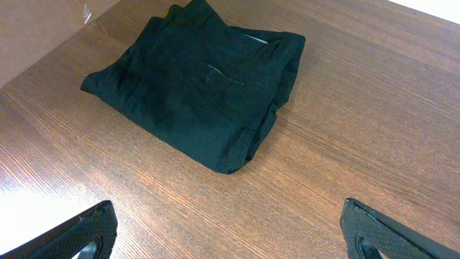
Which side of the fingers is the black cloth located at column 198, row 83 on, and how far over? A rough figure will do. 5 centimeters to the left
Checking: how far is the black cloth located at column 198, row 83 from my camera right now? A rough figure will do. 38 centimeters
